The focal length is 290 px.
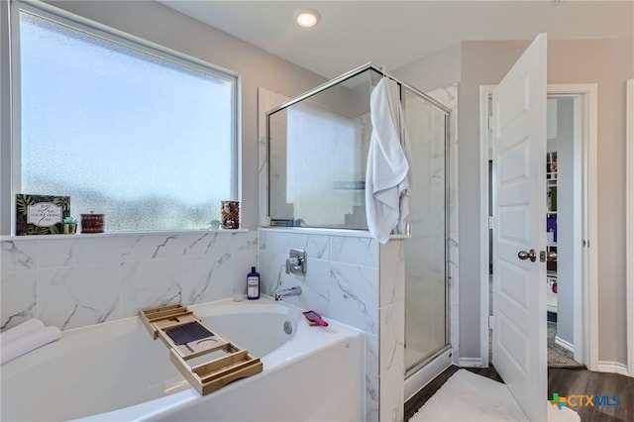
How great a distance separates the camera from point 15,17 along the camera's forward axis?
4.60 feet

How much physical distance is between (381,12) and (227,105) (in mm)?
1228

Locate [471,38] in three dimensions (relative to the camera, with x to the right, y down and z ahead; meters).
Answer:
(1.14, -1.28, 2.17)

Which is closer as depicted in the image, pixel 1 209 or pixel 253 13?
pixel 1 209

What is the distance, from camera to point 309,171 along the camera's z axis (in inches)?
85.4

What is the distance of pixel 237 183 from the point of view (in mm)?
2170

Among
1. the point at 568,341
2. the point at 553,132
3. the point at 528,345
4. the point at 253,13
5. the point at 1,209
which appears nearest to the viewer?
the point at 1,209

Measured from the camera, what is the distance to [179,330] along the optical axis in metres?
1.48

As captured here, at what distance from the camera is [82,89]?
1594mm

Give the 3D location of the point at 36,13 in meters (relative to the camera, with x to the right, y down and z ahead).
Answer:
(-1.41, -0.99, 1.46)

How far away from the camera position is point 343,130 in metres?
2.07

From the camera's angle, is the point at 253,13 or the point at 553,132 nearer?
the point at 253,13

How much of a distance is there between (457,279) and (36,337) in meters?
2.46

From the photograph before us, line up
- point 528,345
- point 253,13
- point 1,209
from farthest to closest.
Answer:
point 253,13 > point 528,345 > point 1,209

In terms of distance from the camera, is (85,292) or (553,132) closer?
(85,292)

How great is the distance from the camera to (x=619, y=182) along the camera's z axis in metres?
2.05

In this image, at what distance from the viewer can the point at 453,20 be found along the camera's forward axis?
198 cm

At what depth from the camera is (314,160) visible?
85.4 inches

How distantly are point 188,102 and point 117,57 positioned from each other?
44cm

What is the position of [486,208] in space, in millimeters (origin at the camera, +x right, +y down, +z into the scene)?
(1256, -18, 2158)

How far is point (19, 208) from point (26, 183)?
164mm

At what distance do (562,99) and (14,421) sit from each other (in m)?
3.75

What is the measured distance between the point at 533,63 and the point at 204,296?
233cm
